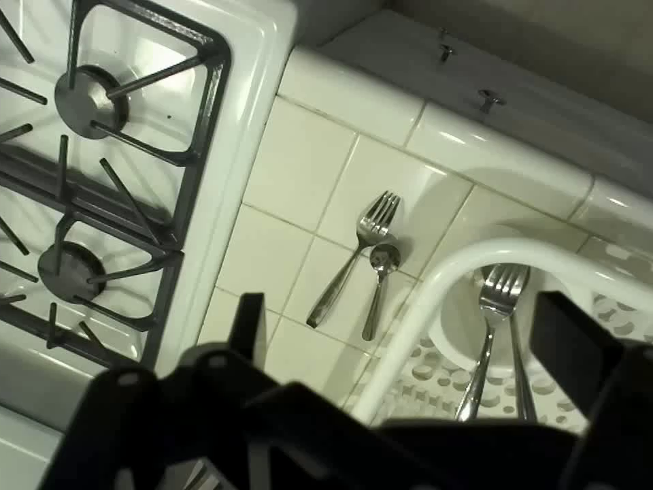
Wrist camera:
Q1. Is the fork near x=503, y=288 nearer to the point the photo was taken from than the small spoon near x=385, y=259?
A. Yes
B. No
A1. A

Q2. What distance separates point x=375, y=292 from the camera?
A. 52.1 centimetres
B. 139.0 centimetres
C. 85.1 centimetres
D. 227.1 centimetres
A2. A

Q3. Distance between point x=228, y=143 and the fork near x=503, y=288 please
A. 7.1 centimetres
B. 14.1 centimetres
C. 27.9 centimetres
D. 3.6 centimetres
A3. C

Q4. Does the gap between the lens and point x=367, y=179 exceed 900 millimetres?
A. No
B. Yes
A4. A

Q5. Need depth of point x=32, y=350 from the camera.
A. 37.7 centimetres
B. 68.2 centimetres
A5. B

